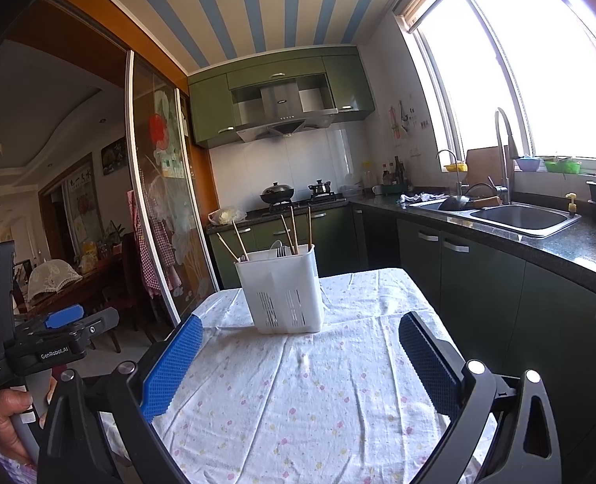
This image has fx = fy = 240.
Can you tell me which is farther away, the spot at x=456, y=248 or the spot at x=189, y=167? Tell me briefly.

The spot at x=189, y=167 is further away.

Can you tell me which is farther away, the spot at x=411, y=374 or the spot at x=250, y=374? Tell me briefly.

The spot at x=250, y=374 is further away.

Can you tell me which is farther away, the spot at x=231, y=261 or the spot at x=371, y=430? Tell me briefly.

The spot at x=231, y=261 is further away.

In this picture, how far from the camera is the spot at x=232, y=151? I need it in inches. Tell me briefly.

Close to 94.7 in.

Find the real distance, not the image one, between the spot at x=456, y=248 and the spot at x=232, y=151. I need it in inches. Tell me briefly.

I get 92.2 in.

